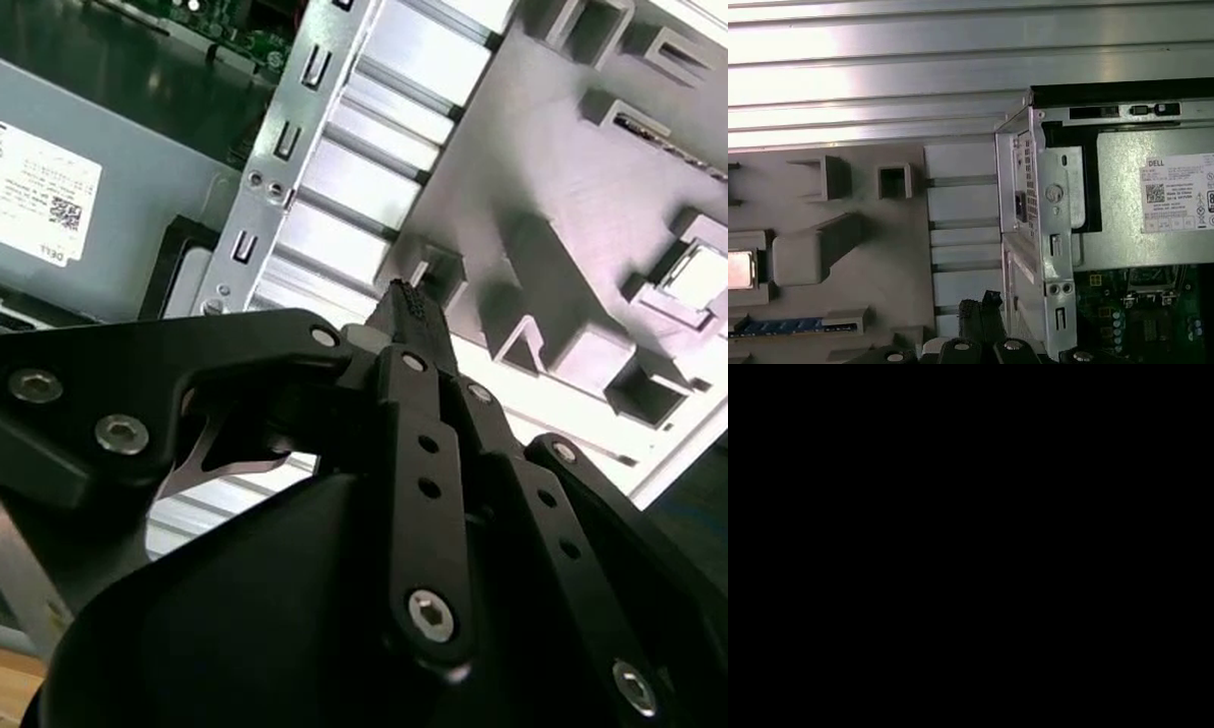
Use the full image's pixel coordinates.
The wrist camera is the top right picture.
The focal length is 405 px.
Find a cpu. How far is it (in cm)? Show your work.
Pixel: (735, 270)
Edges: (735, 251), (736, 289)
Apparent size = sqrt((736 - 735)^2 + (289 - 251)^2) = 38 px
Actual size ≈ 3.3 cm
Depth = focal length * actual size / apparent size = 405 * 3.3 / 38 = 35.2 cm
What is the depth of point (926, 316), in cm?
37.1
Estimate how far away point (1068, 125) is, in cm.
21.4
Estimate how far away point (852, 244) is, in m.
0.346
